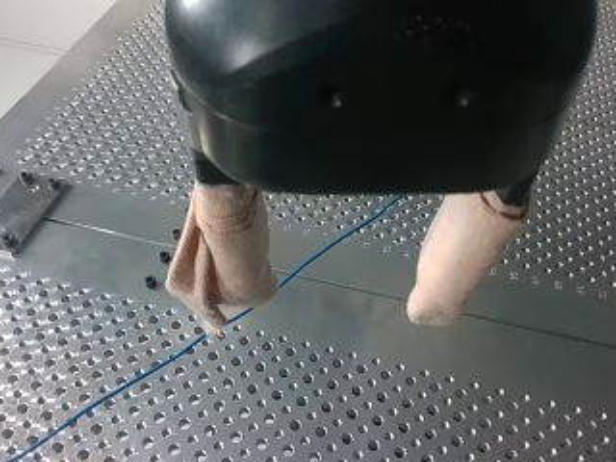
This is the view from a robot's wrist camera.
1. Could you work out the distance between the spot at x=124, y=328 and the spot at x=513, y=353? Measure in m. Digits only.
0.326
2. camera to the spot at x=0, y=102 distance pls
Measure in m. Digits only.
1.744
3. camera to the spot at x=124, y=328 distance pls
Measure in m. Digits only.
0.489
4. Determine whether the spot at x=513, y=353 is located at a distance greater than 0.2 m from the camera.
Yes
